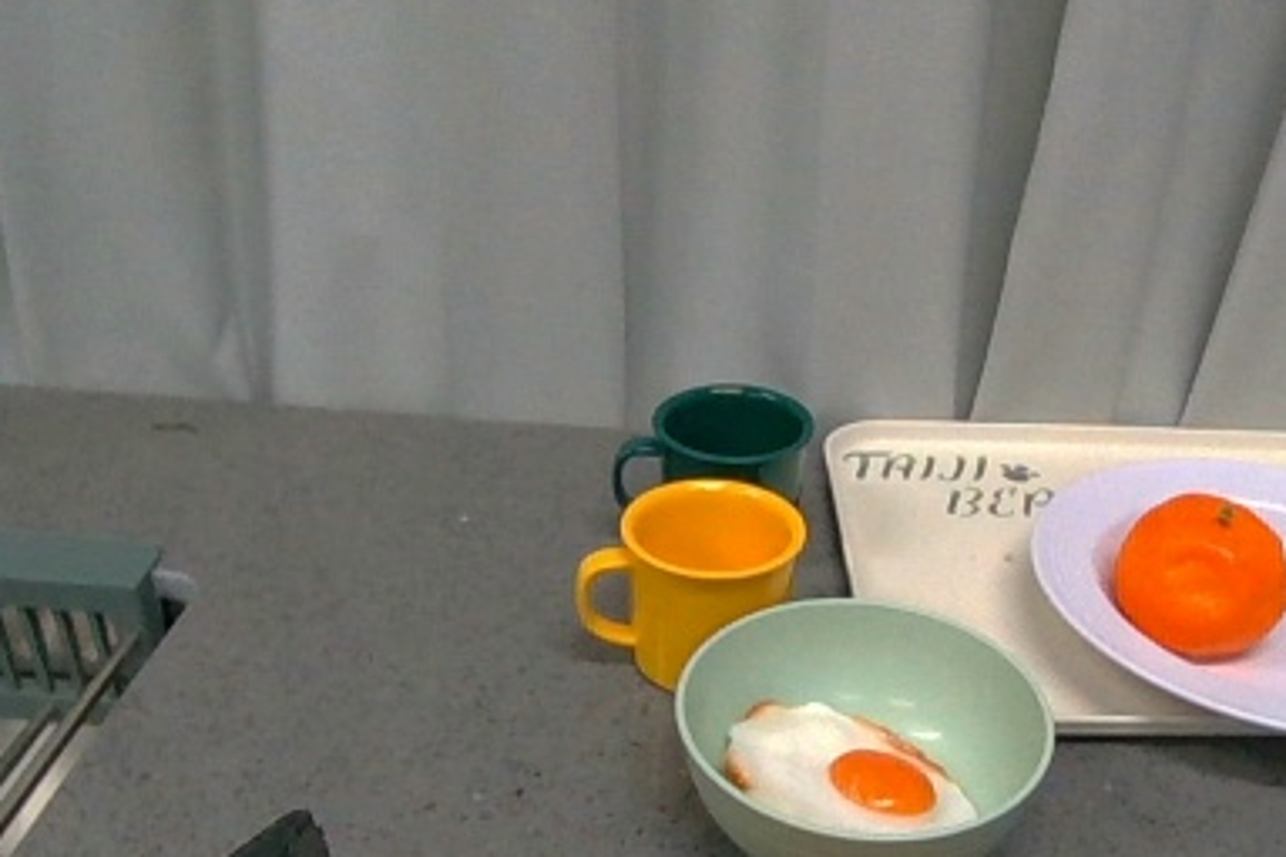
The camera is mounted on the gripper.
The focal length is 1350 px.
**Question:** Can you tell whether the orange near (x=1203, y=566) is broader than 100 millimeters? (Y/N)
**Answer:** N

